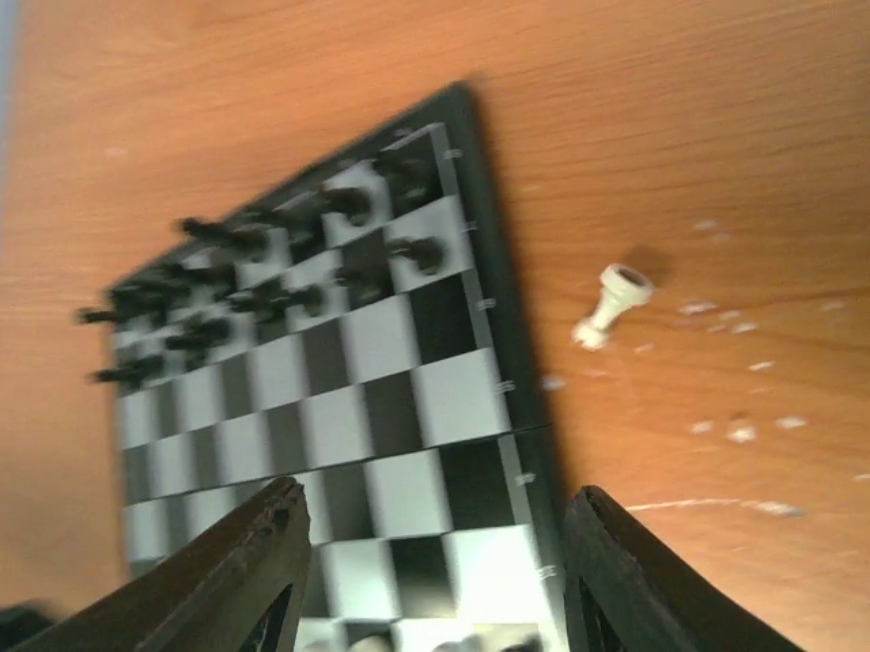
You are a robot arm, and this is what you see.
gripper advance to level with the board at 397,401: 10.8 cm
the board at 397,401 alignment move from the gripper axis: 1.8 cm left; 5.6 cm down
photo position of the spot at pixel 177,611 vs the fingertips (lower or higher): lower
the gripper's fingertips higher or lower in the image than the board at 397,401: lower
